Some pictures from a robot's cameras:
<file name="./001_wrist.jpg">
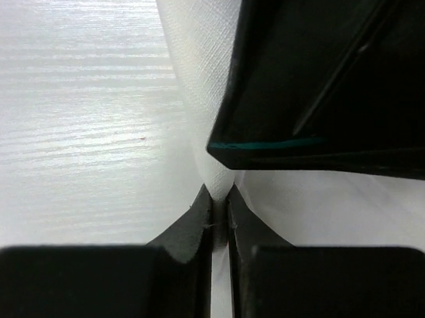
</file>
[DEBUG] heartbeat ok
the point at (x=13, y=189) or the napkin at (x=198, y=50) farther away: The point at (x=13, y=189).
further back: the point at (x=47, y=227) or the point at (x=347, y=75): The point at (x=47, y=227).
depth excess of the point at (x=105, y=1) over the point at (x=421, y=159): 7.0 centimetres.
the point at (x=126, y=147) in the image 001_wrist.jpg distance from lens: 15.1 centimetres.
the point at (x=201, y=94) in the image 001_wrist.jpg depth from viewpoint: 13.3 centimetres.
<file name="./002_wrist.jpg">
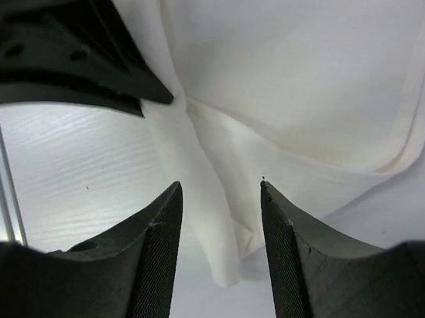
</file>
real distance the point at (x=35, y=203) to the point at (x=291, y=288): 28.4 centimetres.
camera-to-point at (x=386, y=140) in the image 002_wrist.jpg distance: 17.9 centimetres.
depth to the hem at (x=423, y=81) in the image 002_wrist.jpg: 16.9 centimetres.
